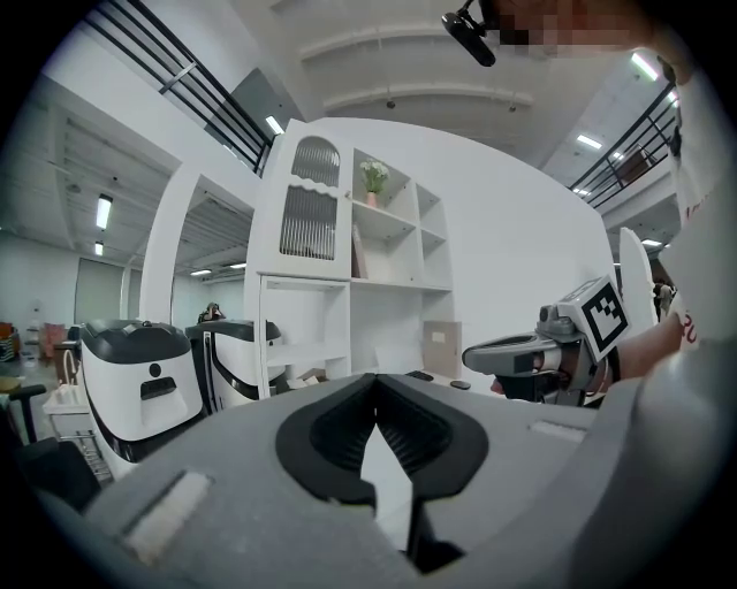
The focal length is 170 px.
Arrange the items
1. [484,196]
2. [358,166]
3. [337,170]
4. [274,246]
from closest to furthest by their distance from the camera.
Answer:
[274,246], [337,170], [358,166], [484,196]

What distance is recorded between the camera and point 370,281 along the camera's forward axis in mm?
658

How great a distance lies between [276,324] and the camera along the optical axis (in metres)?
1.410

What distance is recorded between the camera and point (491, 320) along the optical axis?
0.911m

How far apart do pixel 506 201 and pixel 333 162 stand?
4.357 ft

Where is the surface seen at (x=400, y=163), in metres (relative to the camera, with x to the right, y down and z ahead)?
(0.244, -1.096, 1.276)

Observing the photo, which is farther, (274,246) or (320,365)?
(320,365)

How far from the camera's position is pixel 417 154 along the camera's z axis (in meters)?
1.292

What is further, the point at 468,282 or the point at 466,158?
the point at 466,158

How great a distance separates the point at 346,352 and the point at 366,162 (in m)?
0.857

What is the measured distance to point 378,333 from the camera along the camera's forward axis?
109.3 centimetres

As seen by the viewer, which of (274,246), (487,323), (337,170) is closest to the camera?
(274,246)

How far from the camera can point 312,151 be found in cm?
54.4

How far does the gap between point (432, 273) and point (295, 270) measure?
2.873ft

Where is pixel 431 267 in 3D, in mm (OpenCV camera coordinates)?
(395, -164, 1108)

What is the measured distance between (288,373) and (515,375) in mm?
1588

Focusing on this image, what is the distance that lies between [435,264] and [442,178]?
29.44 inches

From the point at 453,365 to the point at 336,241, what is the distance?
0.864m

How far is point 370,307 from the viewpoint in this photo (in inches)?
43.11

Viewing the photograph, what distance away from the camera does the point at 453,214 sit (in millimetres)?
1098

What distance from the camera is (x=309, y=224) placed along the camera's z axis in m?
0.528

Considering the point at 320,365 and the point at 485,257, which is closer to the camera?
the point at 485,257

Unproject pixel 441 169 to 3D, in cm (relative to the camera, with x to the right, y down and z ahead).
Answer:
(58.4, -102.4, 121.6)
